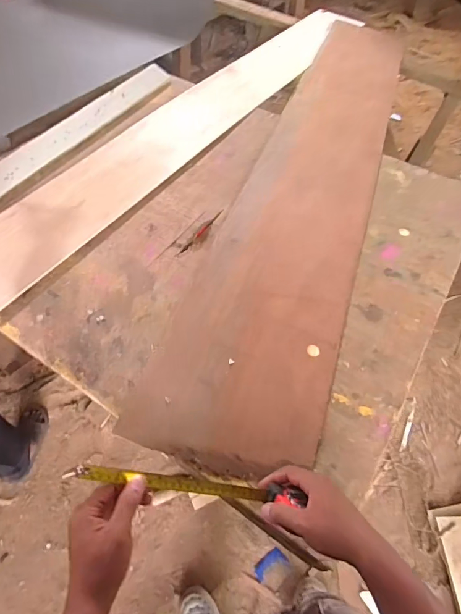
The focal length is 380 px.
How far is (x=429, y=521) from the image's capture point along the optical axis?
1.37m

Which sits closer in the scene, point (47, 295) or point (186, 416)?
point (186, 416)

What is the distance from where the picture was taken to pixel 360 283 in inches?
39.93

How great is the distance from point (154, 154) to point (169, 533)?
1366mm

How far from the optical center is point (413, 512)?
54.89 inches

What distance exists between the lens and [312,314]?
94.4cm

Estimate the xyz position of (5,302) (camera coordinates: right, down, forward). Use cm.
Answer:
(-54.6, -1.1, 93.1)

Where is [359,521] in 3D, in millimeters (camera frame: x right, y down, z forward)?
(149, 246, 441)

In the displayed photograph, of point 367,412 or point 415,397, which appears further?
point 415,397

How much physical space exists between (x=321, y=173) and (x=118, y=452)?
1.32 m

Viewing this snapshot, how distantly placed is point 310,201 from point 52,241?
76.9 centimetres

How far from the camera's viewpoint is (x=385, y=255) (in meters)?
1.08

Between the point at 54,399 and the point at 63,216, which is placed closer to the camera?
the point at 63,216

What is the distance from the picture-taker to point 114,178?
48.58 inches

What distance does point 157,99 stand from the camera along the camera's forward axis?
1500mm

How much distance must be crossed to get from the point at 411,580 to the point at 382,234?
0.93m

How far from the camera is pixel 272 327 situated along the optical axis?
35.94 inches

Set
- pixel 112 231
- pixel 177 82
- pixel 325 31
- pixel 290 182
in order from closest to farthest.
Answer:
pixel 112 231, pixel 290 182, pixel 177 82, pixel 325 31

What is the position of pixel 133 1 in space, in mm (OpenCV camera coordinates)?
(-538, -1689, 2122)

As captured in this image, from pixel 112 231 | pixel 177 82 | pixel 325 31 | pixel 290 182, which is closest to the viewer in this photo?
pixel 112 231

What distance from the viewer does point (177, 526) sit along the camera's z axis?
142.5 cm

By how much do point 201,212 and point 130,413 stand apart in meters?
0.64

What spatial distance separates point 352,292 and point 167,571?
3.870 feet
